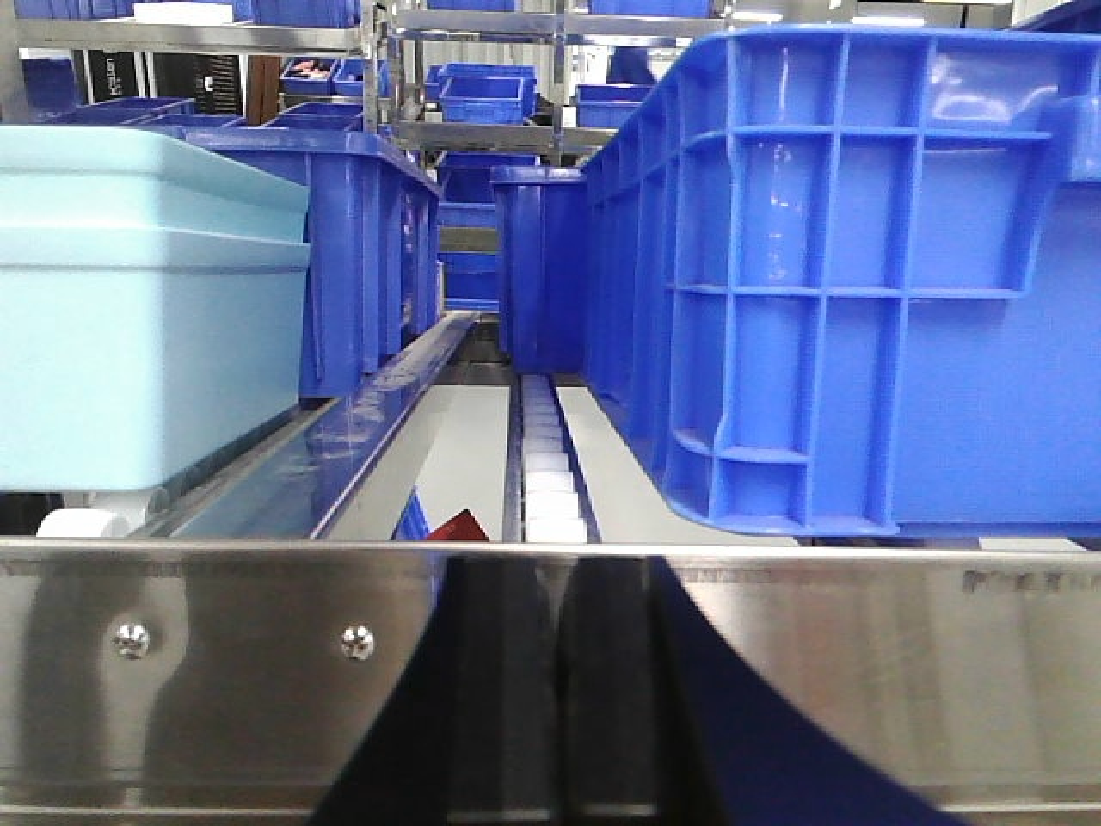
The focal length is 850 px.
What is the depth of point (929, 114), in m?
0.265
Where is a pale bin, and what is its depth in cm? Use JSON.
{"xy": [140, 310], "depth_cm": 29.6}
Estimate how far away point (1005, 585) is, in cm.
23.7
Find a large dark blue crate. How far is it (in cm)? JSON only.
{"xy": [861, 277], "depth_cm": 28.0}
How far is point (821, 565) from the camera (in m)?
0.234
